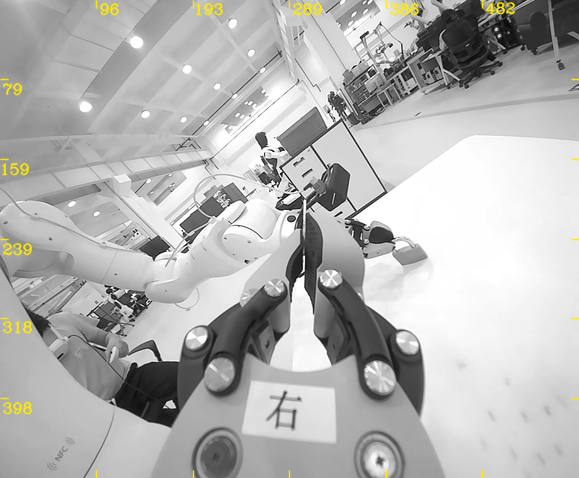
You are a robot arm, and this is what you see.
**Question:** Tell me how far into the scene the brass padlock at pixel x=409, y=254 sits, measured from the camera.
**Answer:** About 0.35 m from the camera.

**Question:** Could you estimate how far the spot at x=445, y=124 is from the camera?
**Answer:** That's 2.49 m.

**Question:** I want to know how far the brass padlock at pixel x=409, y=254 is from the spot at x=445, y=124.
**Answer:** Just about 3.00 m.

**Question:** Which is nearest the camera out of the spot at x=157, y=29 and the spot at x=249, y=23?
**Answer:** Pretty sure it's the spot at x=157, y=29.

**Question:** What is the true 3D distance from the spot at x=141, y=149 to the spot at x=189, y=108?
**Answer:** ~1.55 m

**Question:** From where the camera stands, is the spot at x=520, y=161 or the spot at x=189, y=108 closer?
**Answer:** Should be the spot at x=520, y=161.

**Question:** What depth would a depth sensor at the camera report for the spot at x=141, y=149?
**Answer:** Roughly 5.14 m from the viewpoint.

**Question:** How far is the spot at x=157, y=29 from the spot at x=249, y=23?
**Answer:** About 2.13 m.

